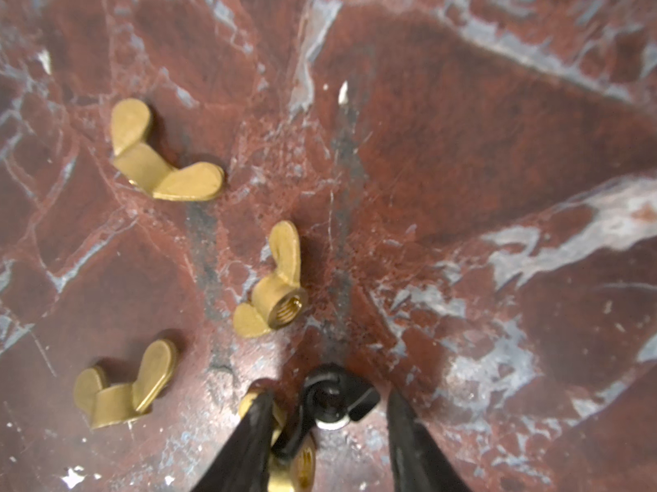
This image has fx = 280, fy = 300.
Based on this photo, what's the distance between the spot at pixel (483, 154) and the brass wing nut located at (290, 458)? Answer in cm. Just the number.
10.5
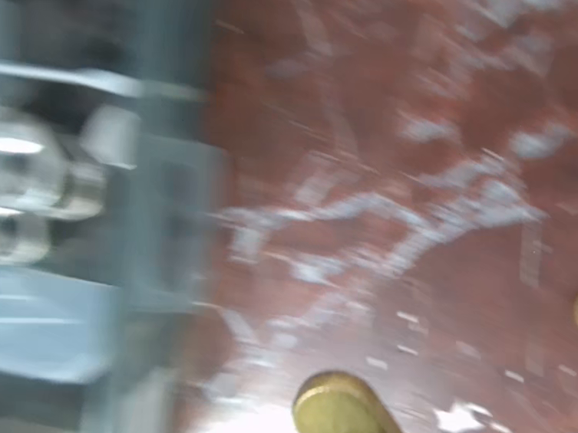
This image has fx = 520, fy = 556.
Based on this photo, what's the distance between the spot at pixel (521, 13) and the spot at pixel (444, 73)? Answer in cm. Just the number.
3.0
